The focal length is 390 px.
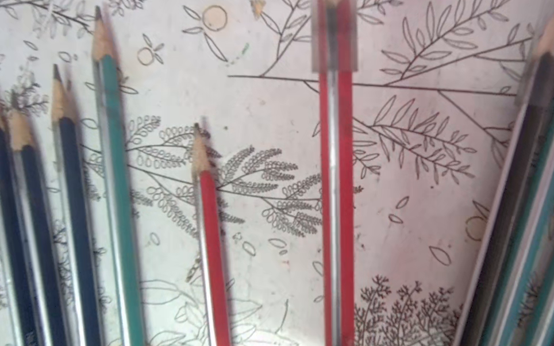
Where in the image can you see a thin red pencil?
(337, 199)

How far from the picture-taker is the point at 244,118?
134 millimetres

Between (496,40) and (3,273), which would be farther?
(3,273)

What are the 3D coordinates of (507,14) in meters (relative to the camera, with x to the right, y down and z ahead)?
(0.071, -0.045, 0.108)

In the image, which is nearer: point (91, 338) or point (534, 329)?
point (534, 329)

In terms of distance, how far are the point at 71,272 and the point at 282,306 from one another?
0.075 meters

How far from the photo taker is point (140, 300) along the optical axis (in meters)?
0.148

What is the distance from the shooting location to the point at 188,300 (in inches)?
5.65

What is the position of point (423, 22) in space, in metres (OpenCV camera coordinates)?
(0.046, -0.044, 0.116)

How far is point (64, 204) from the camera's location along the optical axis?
147 mm

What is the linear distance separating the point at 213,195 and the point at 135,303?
47 mm

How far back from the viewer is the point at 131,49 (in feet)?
0.471

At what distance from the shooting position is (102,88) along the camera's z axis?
0.140 metres

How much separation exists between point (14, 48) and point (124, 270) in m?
0.086

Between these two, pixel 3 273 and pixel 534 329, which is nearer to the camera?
pixel 534 329

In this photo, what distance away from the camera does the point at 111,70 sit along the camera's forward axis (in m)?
0.142

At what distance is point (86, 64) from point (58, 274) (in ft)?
0.235

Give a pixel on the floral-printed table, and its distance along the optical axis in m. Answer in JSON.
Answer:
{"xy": [449, 9], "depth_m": 0.113}

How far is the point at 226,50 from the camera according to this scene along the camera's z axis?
0.440ft
